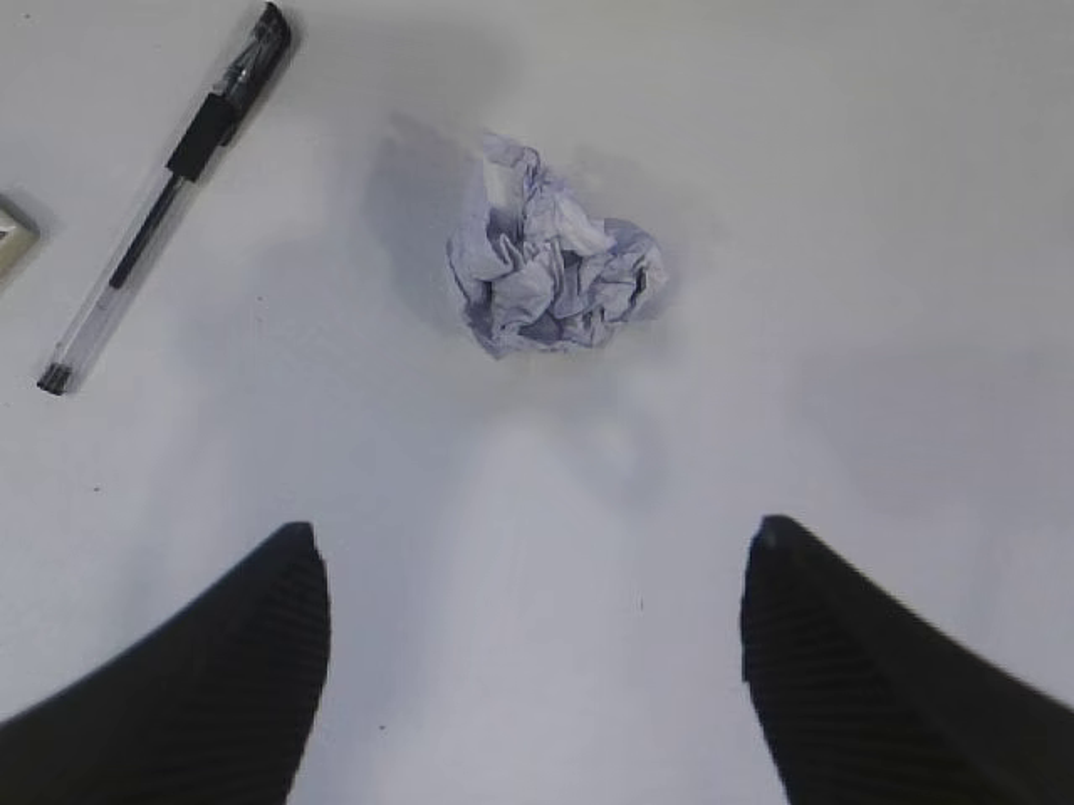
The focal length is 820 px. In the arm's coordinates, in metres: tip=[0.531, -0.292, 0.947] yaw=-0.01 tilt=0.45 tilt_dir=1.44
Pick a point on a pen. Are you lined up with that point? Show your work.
Pen: at (247, 74)
Spot straight below the gripper: (495, 453)
Gap right in the image ≈ -0.083 m
Gap up in the image ≈ 0.128 m
Image right, in the arm's axes = (cos(yaw), sin(yaw)) = (cos(-0.01), sin(-0.01)) = (1.000, -0.010)
Image up, in the arm's axes = (-sin(yaw), cos(yaw)) = (0.010, 1.000)
Move = gap right * image right + gap up * image up = -0.083 * (1.000, -0.010) + 0.128 * (0.010, 1.000) = (-0.082, 0.129) m
New position = tip + move = (0.531, -0.292) + (-0.082, 0.129) = (0.449, -0.163) m
Distance to move = sqrt((-0.082)^2 + 0.129^2) = 0.153 m
Lined up (within 0.02 m)? 0.153 >= 0.02, so no
